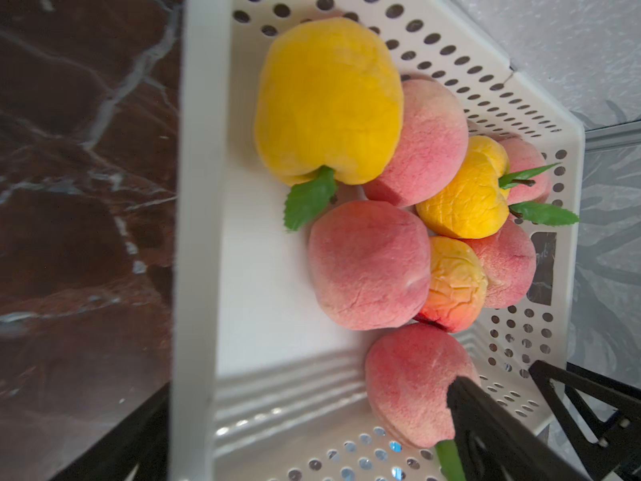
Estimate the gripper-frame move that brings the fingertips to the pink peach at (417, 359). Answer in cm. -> right 6.7, down 6.3, forward 6.6
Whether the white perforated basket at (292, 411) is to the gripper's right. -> no
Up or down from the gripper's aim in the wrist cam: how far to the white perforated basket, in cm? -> down 9.5
